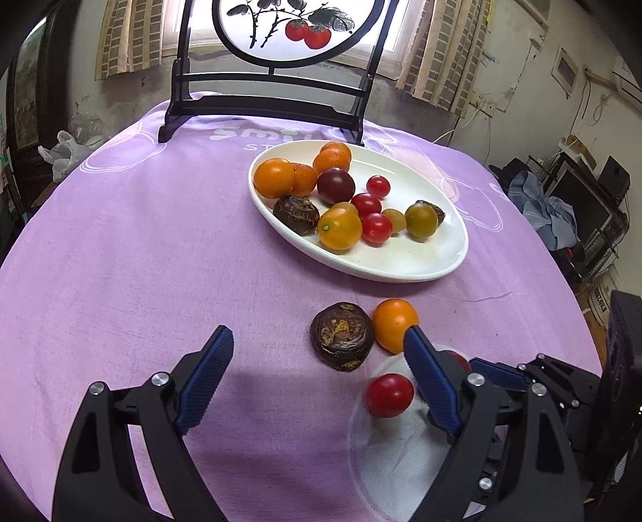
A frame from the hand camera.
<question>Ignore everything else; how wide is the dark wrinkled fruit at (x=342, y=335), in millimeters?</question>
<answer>Just about 44 mm.</answer>
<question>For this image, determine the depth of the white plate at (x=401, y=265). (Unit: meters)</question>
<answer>Its depth is about 0.226 m.</answer>
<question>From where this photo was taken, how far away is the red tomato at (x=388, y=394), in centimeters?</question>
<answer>Roughly 12.8 cm from the viewpoint.</answer>
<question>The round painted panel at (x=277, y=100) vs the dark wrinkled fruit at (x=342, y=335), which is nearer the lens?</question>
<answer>The dark wrinkled fruit, it seems.</answer>
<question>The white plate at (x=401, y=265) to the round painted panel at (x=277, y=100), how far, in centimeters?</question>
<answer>About 36.5 cm.</answer>
